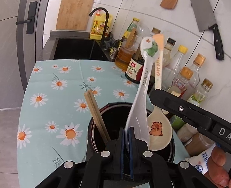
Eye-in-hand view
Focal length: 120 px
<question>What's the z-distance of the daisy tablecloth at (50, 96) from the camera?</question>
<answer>about 33.8 cm</answer>
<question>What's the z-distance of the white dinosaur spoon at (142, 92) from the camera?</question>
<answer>about 13.2 cm</answer>
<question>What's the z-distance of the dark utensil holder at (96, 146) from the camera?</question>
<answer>about 10.3 cm</answer>
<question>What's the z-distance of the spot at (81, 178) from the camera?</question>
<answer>about 6.3 cm</answer>
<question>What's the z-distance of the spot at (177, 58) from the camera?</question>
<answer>about 35.2 cm</answer>
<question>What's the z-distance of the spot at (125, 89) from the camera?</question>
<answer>about 47.0 cm</answer>
